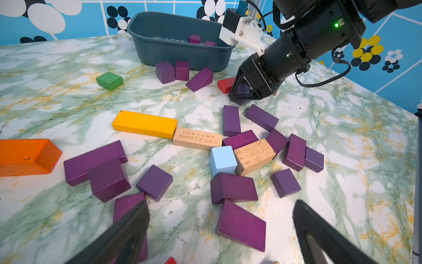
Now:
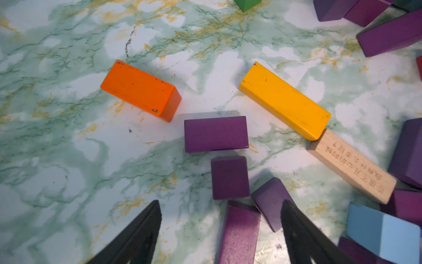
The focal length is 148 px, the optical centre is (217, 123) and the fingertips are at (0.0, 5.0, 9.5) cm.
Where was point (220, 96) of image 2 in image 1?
[100, 139]
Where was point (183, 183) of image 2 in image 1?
[70, 213]
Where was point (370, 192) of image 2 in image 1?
[211, 146]
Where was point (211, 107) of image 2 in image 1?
[92, 148]
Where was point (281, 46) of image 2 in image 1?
[142, 100]
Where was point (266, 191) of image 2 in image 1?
[145, 176]
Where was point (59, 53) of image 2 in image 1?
out of view
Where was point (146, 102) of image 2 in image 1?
[17, 156]
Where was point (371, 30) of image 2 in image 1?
[190, 80]
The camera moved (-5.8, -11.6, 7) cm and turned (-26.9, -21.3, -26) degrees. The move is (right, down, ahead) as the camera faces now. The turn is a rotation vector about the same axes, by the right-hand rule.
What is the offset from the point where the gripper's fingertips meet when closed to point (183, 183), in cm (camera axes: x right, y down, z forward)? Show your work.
Same point in image 1: (70, 213)
Lens distortion: small
With the camera's turn undone = (70, 213) rotated by (26.9, 21.3, 26) degrees = (153, 85)
Shift in y = 85 − 183 = -98 px
Pixels from centre = 85 − 123 = -38 px
Depth = (focal length × move down − pixels from centre × move ahead) / shift = (148 × (-11.6) − (-38) × 7) / (-98) = (-1716.8 − (-266)) / (-98) = -1450.8 / (-98) = 14.8 cm
Right of the camera ≈ -3.4 cm
Down from the camera ≈ 5.6 cm
Offset = (right, down, depth) − fingertips = (-3.4, 5.6, 14.8) − (0.0, 5.0, 9.5) = (-3.4, 0.6, 5.3) cm
Would the fingertips close on that exact spot? no
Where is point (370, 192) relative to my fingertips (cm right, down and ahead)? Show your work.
Same point in image 1: (211, 146)
Lens distortion: small
With the camera's turn undone = (211, 146) rotated by (26.9, 21.3, 26) degrees = (274, 84)
Shift in y = 84 − 192 = -108 px
Pixels from centre = 84 − 123 = -39 px
Depth = (focal length × move down − pixels from centre × move ahead) / shift = (148 × (-11.6) − (-39) × 7) / (-108) = (-1716.8 − (-273)) / (-108) = -1443.8 / (-108) = 13.4 cm
Right of the camera ≈ 13.8 cm
Down from the camera ≈ 5.9 cm
Offset = (right, down, depth) − fingertips = (13.8, 5.9, 13.4) − (0.0, 5.0, 9.5) = (13.8, 0.9, 3.9) cm
Would the fingertips close on that exact spot? no
